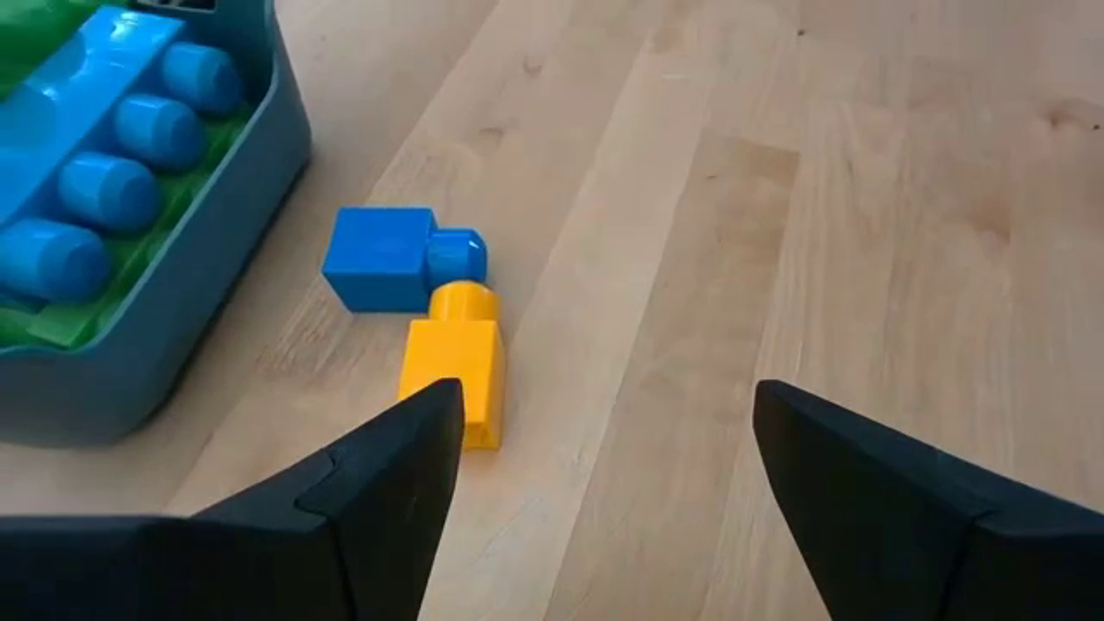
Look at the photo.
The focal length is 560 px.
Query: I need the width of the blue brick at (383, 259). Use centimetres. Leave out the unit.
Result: 4.2
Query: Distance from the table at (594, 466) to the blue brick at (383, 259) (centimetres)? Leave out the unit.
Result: 11.0
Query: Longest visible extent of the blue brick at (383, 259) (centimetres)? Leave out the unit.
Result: 6.2
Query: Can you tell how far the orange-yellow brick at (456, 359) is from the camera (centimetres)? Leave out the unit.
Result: 19.1
